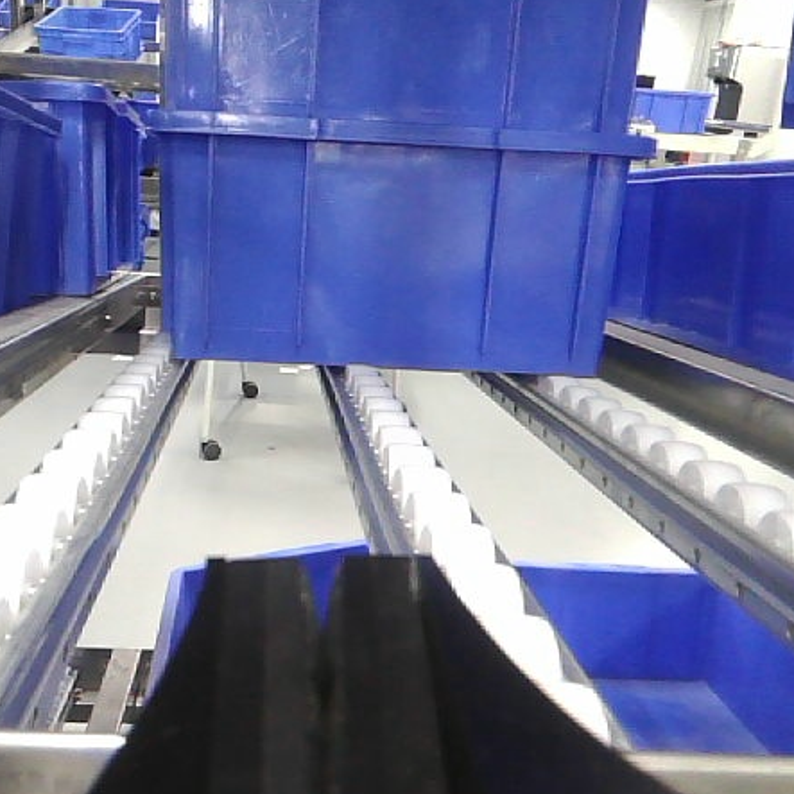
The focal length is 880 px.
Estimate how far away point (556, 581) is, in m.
0.949
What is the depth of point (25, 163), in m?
0.735
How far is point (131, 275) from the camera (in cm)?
111.5
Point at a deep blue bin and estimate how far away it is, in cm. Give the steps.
Location: (384, 203)
Edge pixels: (162, 173), (624, 173)
Apparent size = 624 - 162 = 462 px
Actual size ≈ 32.5 cm
Distance = focal length * actual size / apparent size = 880 * 32.5 / 462 = 61.9 cm
